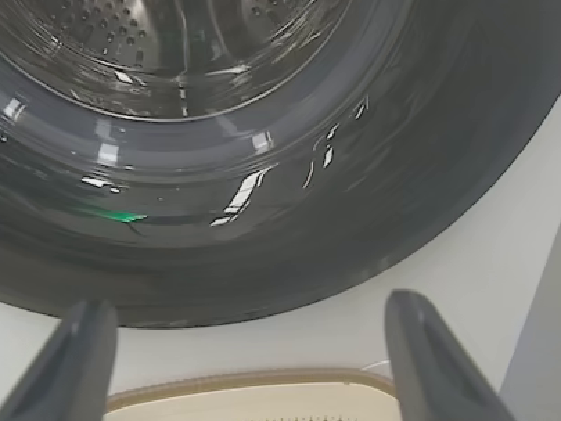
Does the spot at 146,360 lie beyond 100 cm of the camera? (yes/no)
No.
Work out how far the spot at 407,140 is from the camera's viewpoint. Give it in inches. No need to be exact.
17 in.
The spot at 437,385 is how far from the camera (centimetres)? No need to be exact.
9 cm.
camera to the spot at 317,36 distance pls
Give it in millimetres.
439 mm.
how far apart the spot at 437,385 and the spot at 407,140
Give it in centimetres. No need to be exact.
34 cm.
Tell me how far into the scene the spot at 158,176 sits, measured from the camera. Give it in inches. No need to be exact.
18 in.
